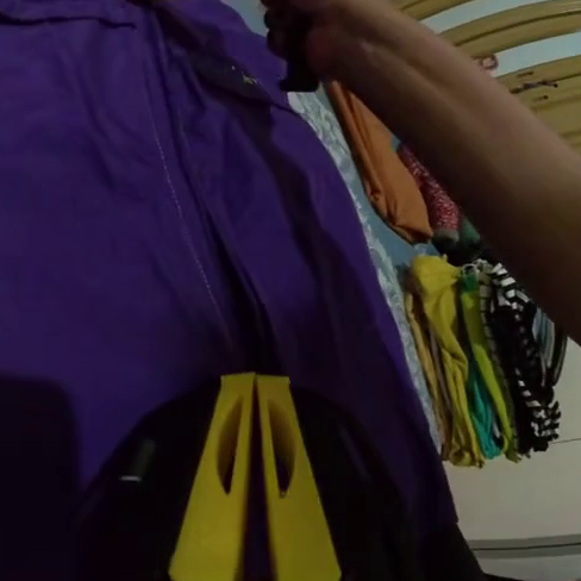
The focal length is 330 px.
How much distance separates the camera from pixel (433,269)?
=> 0.752m
the depth at pixel (463,250)?
=> 1.234m
Roughly how far is pixel (436,313) from pixel (433,269) in the actual scene?
=> 0.101m
